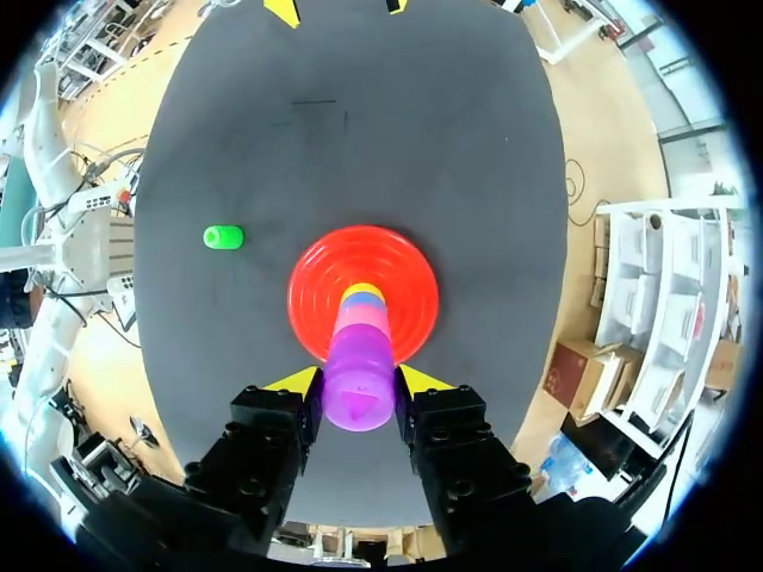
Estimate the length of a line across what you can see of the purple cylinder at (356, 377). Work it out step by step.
Real size ~ 2.9 cm
Opposite edges: (324, 377), (394, 377)
Apparent size = 394 - 324 = 70 px
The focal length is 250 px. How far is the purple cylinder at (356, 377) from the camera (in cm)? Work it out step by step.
Depth = focal length * real size / apparent size = 250 * 2.9 / 70 = 10.4 cm
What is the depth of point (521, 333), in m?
0.298
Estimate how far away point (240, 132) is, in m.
0.265
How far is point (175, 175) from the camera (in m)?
0.272
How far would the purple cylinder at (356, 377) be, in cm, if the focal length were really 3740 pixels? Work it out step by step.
Depth = focal length * real size / apparent size = 3740 * 2.9 / 70 = 154.9 cm
